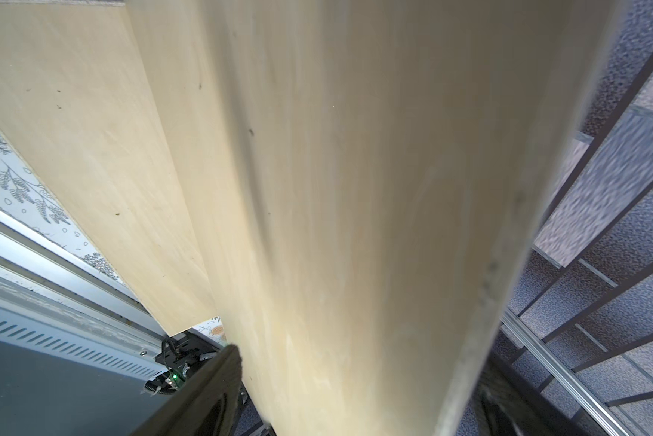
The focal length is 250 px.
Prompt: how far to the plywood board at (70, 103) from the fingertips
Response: 30.1 centimeters

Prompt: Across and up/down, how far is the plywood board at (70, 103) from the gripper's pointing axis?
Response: 24.0 centimeters to the left, then 6.7 centimeters up

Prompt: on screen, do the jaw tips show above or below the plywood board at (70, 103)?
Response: below

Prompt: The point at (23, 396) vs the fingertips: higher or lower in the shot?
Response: lower

